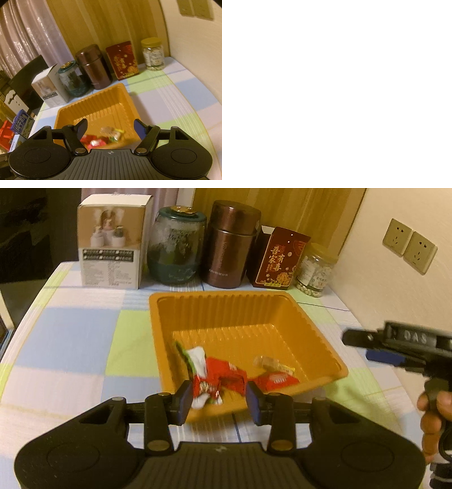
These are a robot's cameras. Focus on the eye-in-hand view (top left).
[request] Estimate the distance from the camera to the orange plastic tray seen at (x=97, y=100).
(A) 174.2 centimeters (B) 80.2 centimeters (C) 37.0 centimeters
[reply] (C)
[request] Can you tell if the surface at (x=124, y=46) is more than 70 centimeters away from the camera?
(A) No (B) Yes
[reply] (A)
[request] How far is the surface at (x=58, y=119) from where the picture was taken?
(A) 18.0 centimeters (B) 34.3 centimeters
[reply] (B)
[request] For my depth test, please say which of the surface at (x=44, y=131) and the surface at (x=51, y=119) is the farther object.
(A) the surface at (x=44, y=131) (B) the surface at (x=51, y=119)
[reply] (B)
[request] How far is the surface at (x=130, y=86) from where the picture was taken?
(A) 78.0 centimeters (B) 43.3 centimeters (C) 24.0 centimeters
[reply] (B)
[request] Give me the depth of the surface at (x=188, y=58).
(A) 19.7 centimeters (B) 58.6 centimeters (C) 34.0 centimeters
[reply] (C)
